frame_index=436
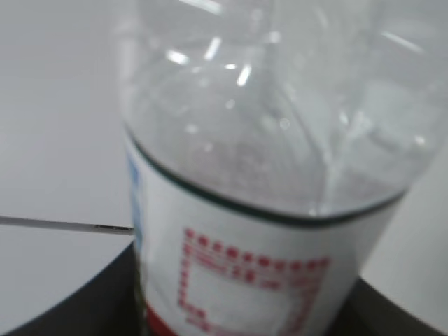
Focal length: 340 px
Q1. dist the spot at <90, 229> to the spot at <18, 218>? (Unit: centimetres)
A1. 6.5 centimeters

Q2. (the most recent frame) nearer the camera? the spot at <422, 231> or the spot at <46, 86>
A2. the spot at <422, 231>

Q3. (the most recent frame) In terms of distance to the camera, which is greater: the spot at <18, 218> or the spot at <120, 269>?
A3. the spot at <18, 218>

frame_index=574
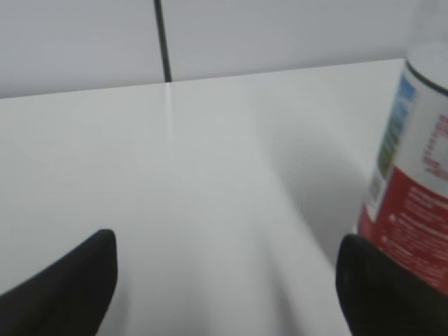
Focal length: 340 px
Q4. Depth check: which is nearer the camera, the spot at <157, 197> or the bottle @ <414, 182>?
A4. the bottle @ <414, 182>

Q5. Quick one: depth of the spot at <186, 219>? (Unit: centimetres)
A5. 22.5 centimeters

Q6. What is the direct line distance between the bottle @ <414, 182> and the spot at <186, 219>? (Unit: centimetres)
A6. 14.1 centimeters

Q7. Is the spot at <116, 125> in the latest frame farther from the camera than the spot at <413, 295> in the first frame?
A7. yep

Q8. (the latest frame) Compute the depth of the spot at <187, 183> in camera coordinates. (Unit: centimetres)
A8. 25.5 centimeters

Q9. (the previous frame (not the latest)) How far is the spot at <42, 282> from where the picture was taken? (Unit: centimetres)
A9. 32.1 centimeters

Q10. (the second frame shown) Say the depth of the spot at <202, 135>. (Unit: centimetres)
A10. 30.8 centimeters

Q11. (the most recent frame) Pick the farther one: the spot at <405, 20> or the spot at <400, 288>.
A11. the spot at <405, 20>

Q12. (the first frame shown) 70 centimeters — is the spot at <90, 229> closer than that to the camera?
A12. yep

